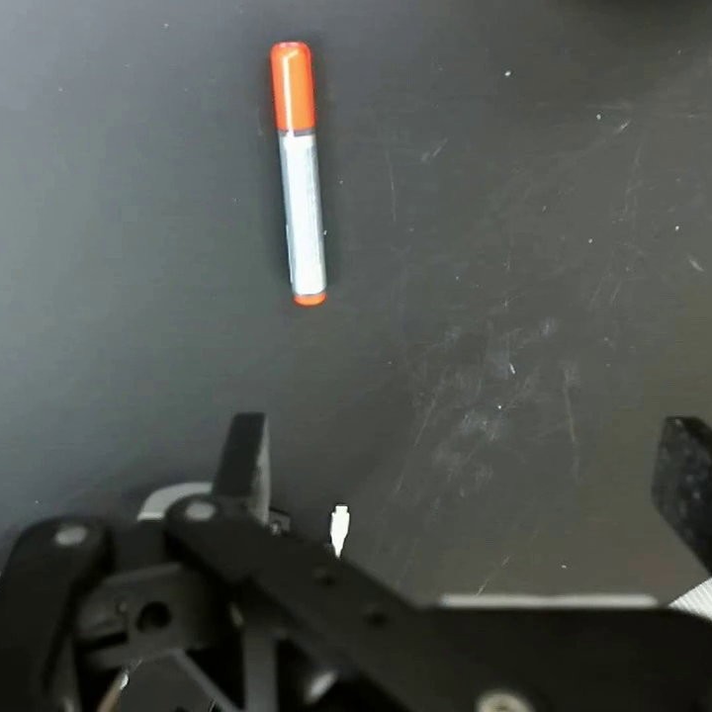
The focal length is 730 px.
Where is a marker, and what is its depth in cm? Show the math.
Position in the image: (303, 212)
Endpoints: (290, 42), (308, 305)
Size in pixels = √((308 - 290)² + (305 - 42)²) = 264 px
True size ≈ 13.0 cm
Distance = focal length · true size / size in pixels = 730 · 13.0 / 264 = 35.9 cm
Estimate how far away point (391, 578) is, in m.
0.543
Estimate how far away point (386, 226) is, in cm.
39.4
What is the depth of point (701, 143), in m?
0.410
